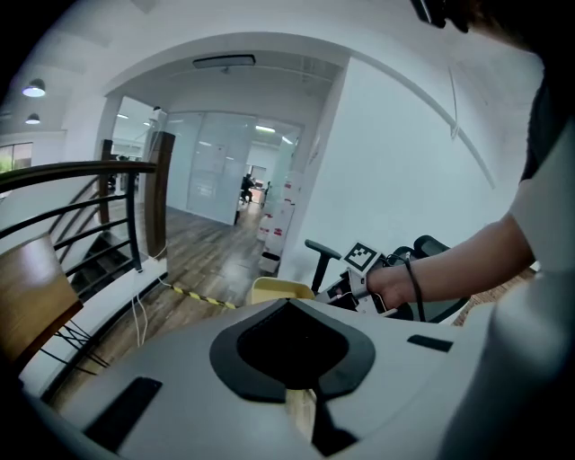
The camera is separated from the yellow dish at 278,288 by 1.0 ft.
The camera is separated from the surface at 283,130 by 8.3 ft.
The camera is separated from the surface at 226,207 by 9.2 ft.
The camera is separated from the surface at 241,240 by 7.7 ft.
